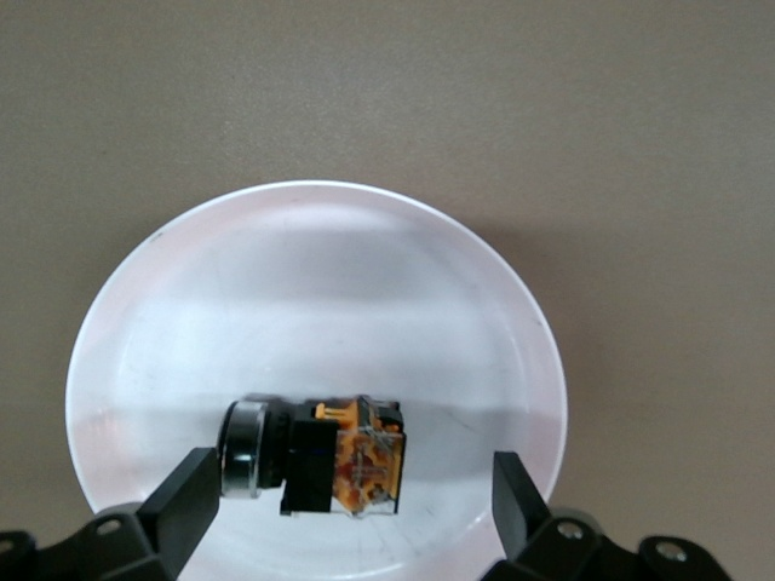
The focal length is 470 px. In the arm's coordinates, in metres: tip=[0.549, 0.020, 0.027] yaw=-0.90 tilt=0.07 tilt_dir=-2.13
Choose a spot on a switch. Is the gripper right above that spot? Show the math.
Switch: pixel (350, 460)
Where the gripper would land: (360, 459)
Error right in the picture ≈ -0.003 m
Error up in the picture ≈ 0.000 m
Picture right, in the arm's axes = (cos(yaw), sin(yaw)) = (cos(-0.90), sin(-0.90)) = (0.622, -0.783)
Picture up, in the arm's axes = (-sin(yaw), cos(yaw)) = (0.783, 0.622)
Move = error right × picture right + error up × picture up = -0.003 × (0.622, -0.783) + 0.000 × (0.783, 0.622) = (-0.002, 0.002) m
New position = tip + move = (0.549, 0.020) + (-0.002, 0.002) = (0.547, 0.022) m
Distance to move = √((-0.002)² + 0.002²) = 0.003 m
Lined up (within 0.02 m)? 0.003 < 0.02, so yes
